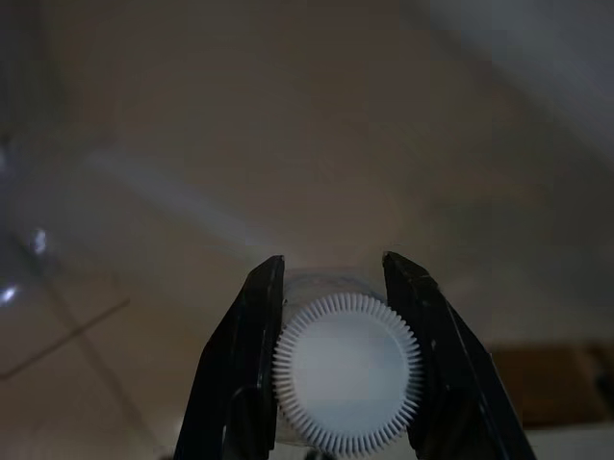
* **sensor-to-white ribbed cap @ (347, 373) distance:** 2.8in
* **point (263, 317) camera range:** 3.0in
* **point (496, 396) camera distance:** 2.6in
* **Euclidean distance the white ribbed cap @ (347, 373) to point (496, 396):** 1.0in
* **point (452, 387) distance from viewpoint:** 2.7in
* **point (415, 380) depth (from camera):** 2.9in
* **camera range to point (311, 394):** 2.8in
